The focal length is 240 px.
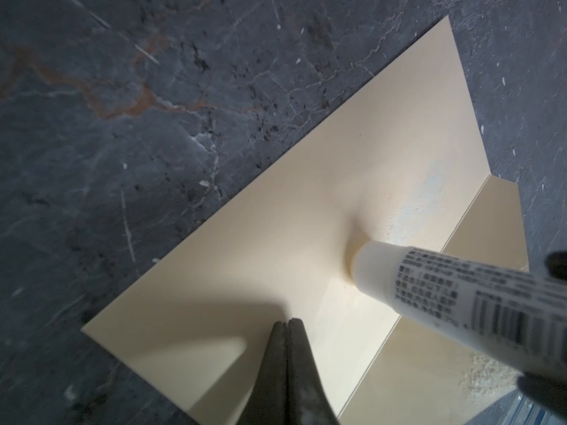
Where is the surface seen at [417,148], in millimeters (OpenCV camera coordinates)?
(77, -34, 133)

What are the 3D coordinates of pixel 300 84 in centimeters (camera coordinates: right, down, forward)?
(0.7, -4.9, 9.5)

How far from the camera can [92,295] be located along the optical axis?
70 mm

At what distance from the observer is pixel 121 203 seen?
0.232 feet

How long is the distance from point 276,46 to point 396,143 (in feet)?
0.252

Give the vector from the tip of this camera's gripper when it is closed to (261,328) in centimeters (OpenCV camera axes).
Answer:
(-0.9, -0.4, -0.1)

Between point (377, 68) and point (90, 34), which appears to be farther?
point (377, 68)

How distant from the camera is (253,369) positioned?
0.095 m

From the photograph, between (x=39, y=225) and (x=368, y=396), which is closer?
(x=39, y=225)

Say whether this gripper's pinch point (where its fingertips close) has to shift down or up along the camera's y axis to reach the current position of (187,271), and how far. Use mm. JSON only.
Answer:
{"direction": "up", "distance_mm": 28}

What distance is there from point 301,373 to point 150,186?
6.8cm

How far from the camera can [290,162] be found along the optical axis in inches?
3.77

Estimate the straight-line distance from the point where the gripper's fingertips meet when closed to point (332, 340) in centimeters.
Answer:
2.9

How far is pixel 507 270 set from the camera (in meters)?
0.068

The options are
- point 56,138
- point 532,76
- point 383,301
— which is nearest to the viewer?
point 56,138

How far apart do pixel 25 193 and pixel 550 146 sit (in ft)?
1.280

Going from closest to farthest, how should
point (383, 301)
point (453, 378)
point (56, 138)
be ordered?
point (56, 138) → point (383, 301) → point (453, 378)

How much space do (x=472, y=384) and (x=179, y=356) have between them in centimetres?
13.7

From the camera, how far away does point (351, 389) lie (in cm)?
12.2

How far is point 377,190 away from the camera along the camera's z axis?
0.394ft

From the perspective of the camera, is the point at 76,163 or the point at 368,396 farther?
the point at 368,396

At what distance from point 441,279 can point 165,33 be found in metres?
0.113

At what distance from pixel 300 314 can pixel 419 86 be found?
13.2cm

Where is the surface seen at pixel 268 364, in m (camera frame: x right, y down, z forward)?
(-0.004, 0.041, 0.072)

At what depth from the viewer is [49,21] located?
0.060 metres

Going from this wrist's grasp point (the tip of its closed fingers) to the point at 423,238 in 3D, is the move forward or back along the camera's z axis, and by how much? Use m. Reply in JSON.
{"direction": "forward", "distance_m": 0.045}

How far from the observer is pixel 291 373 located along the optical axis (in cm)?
6.9
